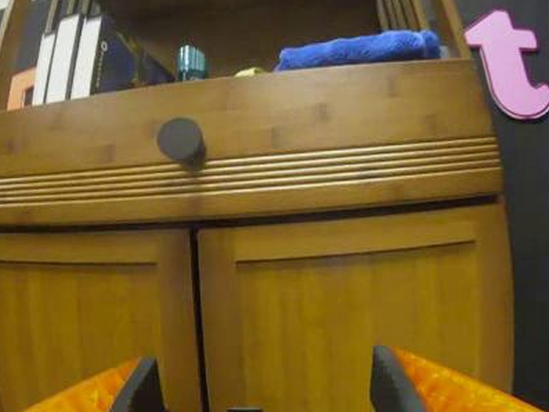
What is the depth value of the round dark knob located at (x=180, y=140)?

Estimated at 36.7 centimetres.

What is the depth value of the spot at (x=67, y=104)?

Estimated at 42.5 centimetres.

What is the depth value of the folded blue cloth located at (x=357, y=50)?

Estimated at 43.9 centimetres.

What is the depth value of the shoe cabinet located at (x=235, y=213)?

Estimated at 38.4 centimetres.

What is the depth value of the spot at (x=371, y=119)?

Estimated at 39.1 centimetres.

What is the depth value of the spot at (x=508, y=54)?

Estimated at 83.5 centimetres.

